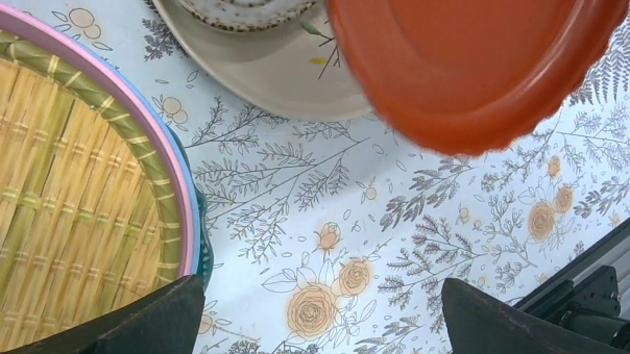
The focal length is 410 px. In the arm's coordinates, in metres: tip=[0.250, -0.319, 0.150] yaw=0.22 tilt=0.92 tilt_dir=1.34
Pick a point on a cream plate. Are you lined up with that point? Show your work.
Cream plate: at (288, 70)
Going straight down, the gripper lands at: (223, 251)
Gap right in the picture ≈ 0.039 m
Gap up in the picture ≈ 0.116 m
Picture right, in the arm's axes = (cos(yaw), sin(yaw)) = (cos(0.22), sin(0.22)) = (0.976, 0.218)
Picture up, in the arm's axes = (-sin(yaw), cos(yaw)) = (-0.218, 0.976)
Move = gap right × picture right + gap up × picture up = 0.039 × (0.976, 0.218) + 0.116 × (-0.218, 0.976) = (0.013, 0.122) m
Target = tip + move = (0.250, -0.319) + (0.013, 0.122) = (0.263, -0.197) m
Length of the move = √(0.013² + 0.122²) = 0.123 m
Lined up (within 0.02 m)? 0.123 ≥ 0.02, so no
